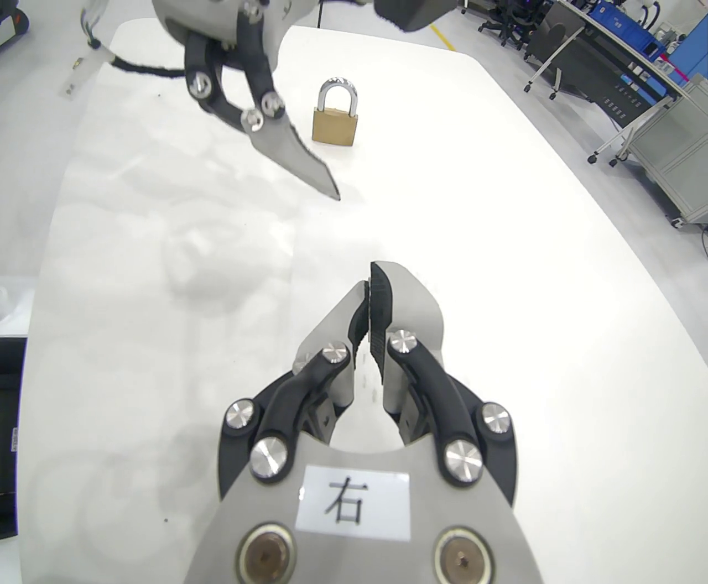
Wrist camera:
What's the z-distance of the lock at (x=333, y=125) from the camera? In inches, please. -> 10.5 inches
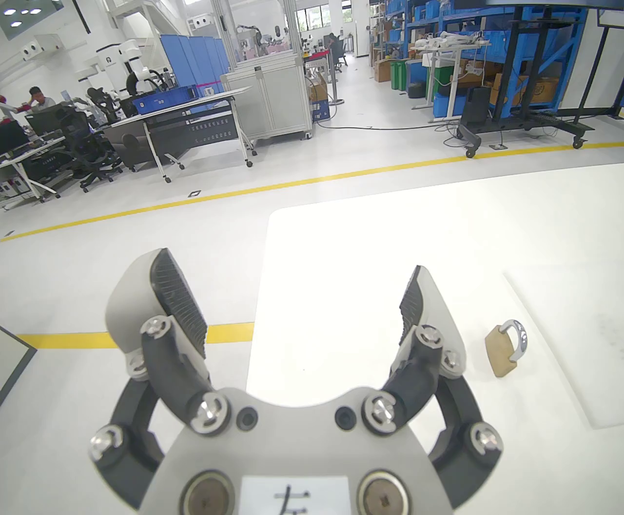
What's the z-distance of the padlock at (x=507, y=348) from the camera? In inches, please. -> 8.8 inches
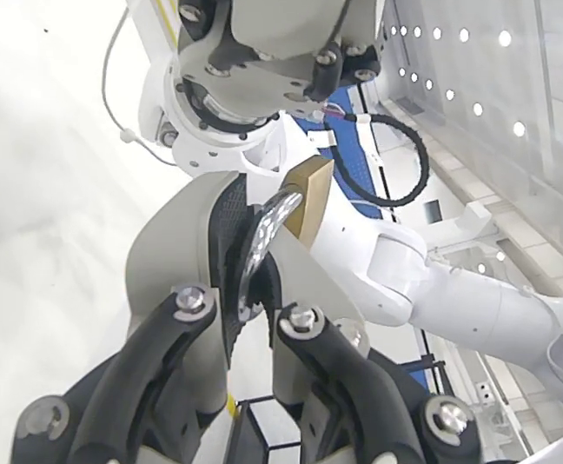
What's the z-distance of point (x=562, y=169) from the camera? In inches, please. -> 217.0 inches
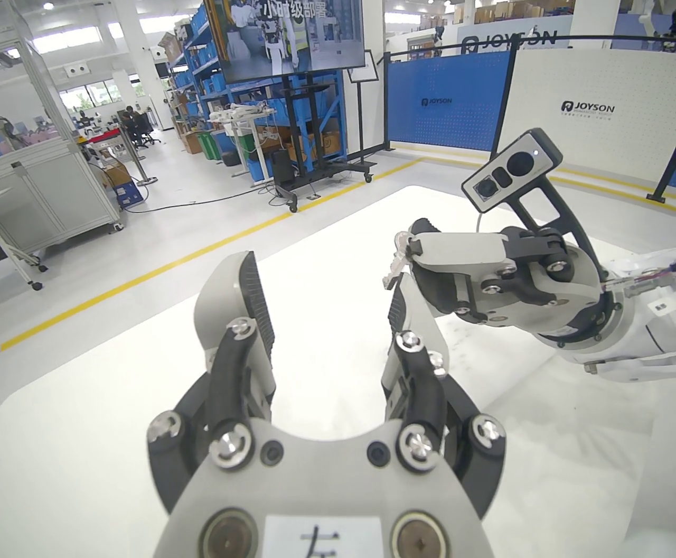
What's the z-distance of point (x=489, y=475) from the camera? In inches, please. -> 2.5 inches
